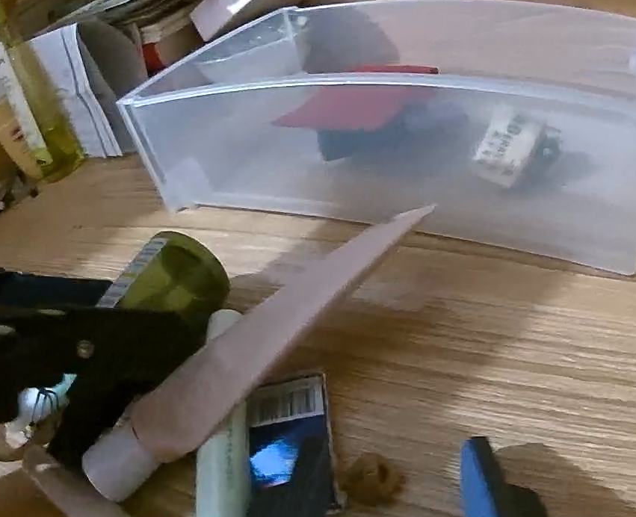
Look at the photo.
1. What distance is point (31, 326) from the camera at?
about 4.1 inches
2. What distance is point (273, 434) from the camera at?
about 5.3 inches
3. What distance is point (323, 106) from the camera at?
about 6.8 inches
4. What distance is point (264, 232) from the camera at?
about 9.1 inches
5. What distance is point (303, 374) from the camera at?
about 5.9 inches
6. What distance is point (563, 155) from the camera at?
about 5.4 inches
